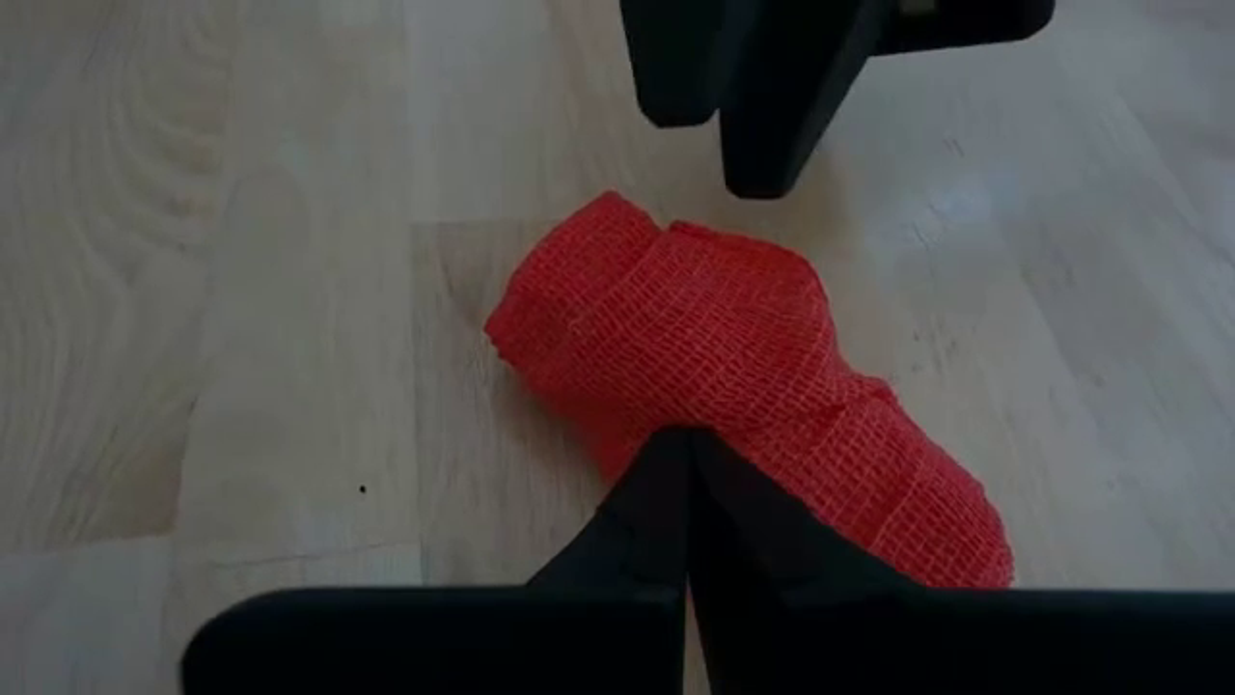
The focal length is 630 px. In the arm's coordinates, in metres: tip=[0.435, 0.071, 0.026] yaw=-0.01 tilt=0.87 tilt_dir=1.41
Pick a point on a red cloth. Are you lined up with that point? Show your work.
Red cloth: at (658, 327)
Spot straight below the gripper: (650, 498)
Error right in the image ~ -0.005 m
Error up in the image ~ 0.022 m
Image right, in the arm's axes = (cos(yaw), sin(yaw)) = (cos(-0.01), sin(-0.01)) = (1.000, -0.010)
Image up, in the arm's axes = (-sin(yaw), cos(yaw)) = (0.010, 1.000)
Move = error right * image right + error up * image up = -0.005 * (1.000, -0.010) + 0.022 * (0.010, 1.000) = (-0.005, 0.022) m
Goal = tip + move = (0.435, 0.071) + (-0.005, 0.022) = (0.430, 0.093) m
Distance to move = sqrt((-0.005)**2 + 0.022**2) = 0.023 m
Lined up (within 0.02 m)? 0.023 >= 0.02, so no
